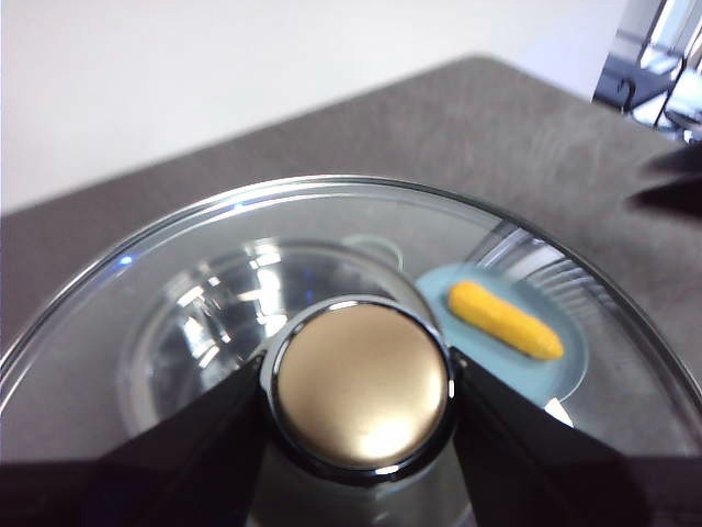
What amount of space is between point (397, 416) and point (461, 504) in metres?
0.053

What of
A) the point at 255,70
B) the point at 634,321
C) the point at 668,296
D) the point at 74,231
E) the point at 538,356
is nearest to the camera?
the point at 634,321

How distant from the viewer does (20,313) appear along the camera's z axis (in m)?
0.560

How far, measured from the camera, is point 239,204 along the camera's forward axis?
18.6 centimetres

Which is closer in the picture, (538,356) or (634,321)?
(634,321)

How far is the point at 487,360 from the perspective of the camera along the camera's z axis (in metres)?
0.541

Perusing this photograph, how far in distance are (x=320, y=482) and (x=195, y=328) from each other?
87 millimetres

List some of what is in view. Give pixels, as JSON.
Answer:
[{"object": "lid", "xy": [133, 329]}]

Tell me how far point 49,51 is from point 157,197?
0.702ft

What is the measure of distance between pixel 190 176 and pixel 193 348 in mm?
631

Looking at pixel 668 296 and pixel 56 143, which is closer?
pixel 668 296

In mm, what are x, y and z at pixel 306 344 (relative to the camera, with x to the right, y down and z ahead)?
(-11, 17, 103)

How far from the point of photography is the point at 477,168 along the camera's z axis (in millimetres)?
782

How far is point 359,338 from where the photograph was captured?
0.103 meters

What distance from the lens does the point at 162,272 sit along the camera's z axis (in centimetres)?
17.4

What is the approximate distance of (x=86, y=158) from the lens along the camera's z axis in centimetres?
70.9

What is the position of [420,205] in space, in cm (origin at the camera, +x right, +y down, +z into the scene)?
(2.4, -2.3, 19.4)

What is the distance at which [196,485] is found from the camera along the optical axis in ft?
0.267
